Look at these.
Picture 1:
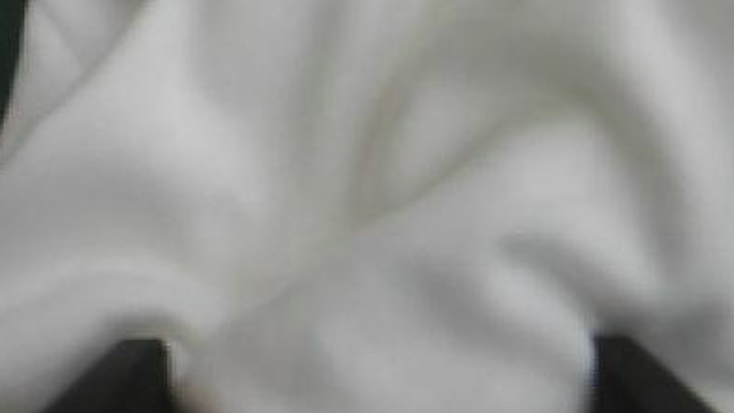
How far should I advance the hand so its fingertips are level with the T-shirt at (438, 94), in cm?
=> 2.4
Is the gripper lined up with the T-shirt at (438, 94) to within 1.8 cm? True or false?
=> false
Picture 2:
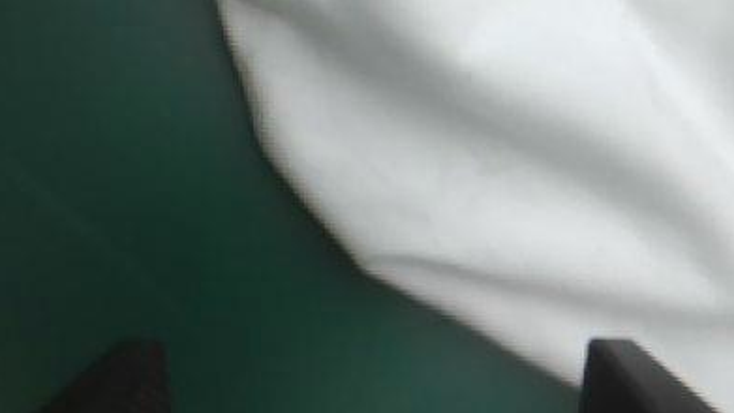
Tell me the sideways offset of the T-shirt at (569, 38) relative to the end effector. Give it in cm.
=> right 4.4
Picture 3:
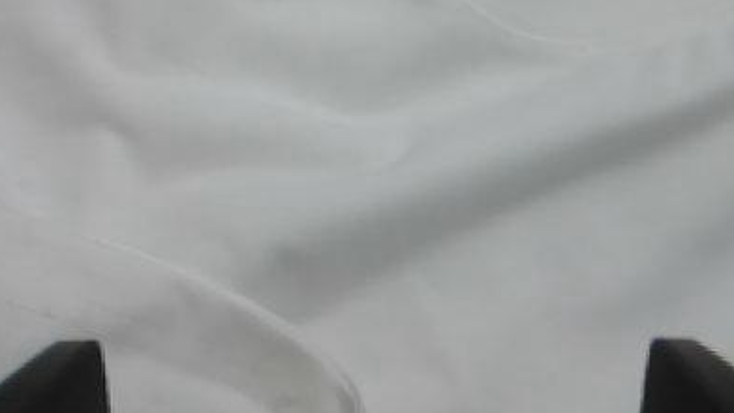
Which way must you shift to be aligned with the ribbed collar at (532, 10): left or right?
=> right
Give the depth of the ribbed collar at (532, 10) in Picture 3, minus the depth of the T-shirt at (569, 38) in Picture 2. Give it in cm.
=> 5.4
